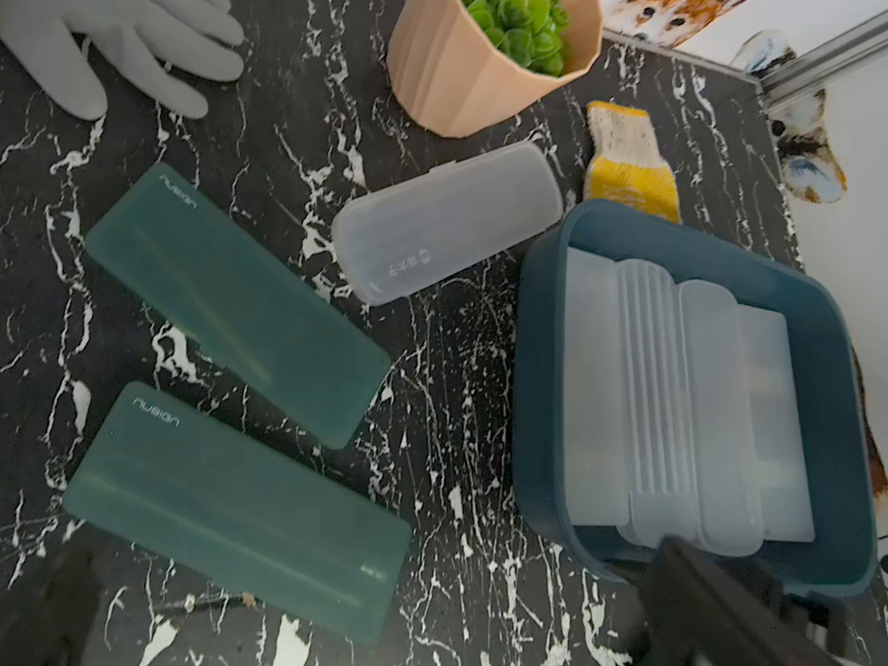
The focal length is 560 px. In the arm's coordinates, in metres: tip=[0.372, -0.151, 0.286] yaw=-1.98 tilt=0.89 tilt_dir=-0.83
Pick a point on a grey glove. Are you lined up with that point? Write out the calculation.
Grey glove: pixel (102, 2)
Going straight down, the gripper lands at: (173, 488)
Gap right in the image ~ -0.071 m
Gap up in the image ~ 0.271 m
Image right, in the arm's axes = (cos(yaw), sin(yaw)) = (cos(-1.98), sin(-1.98)) = (-0.398, -0.917)
Image up, in the arm's axes = (-sin(yaw), cos(yaw)) = (0.917, -0.398)
Move = gap right * image right + gap up * image up = -0.071 * (-0.398, -0.917) + 0.271 * (0.917, -0.398) = (0.277, -0.043) m
Goal = tip + move = (0.372, -0.151) + (0.277, -0.043) = (0.649, -0.194) m
Distance to move = sqrt(0.277**2 + (-0.043)**2) = 0.280 m
Lined up (within 0.02 m)? 0.280 >= 0.02, so no
